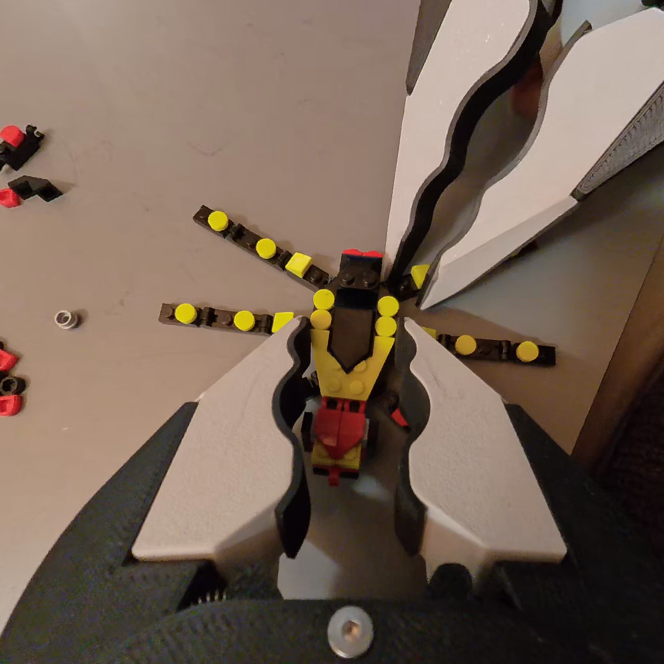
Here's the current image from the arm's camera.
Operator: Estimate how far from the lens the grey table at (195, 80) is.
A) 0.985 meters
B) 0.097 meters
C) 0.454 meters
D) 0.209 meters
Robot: D
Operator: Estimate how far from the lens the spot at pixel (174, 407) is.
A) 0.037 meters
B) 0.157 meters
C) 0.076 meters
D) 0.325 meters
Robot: B
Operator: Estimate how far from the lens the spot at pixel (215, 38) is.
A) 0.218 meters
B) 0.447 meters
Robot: A
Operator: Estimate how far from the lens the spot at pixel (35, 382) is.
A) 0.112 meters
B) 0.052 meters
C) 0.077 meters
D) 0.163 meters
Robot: D
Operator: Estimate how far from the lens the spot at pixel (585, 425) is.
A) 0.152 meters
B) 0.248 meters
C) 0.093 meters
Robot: A
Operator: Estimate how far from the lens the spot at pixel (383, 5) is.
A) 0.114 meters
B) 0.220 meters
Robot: B
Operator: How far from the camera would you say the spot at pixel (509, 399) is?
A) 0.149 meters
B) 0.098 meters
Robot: A
